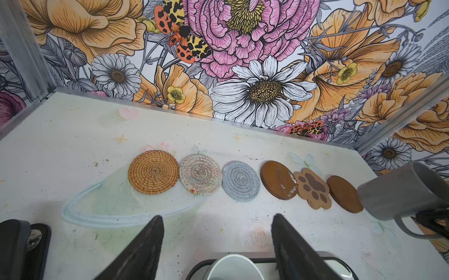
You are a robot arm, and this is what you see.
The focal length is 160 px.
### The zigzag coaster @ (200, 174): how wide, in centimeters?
around 10.4 cm

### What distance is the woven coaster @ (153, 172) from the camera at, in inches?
around 14.0 in

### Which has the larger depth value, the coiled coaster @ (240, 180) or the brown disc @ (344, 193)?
the brown disc

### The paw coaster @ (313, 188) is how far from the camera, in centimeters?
around 46.2 cm

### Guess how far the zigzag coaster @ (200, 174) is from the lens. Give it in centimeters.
around 38.5 cm

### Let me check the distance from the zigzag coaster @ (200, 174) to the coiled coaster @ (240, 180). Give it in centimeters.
around 10.5 cm

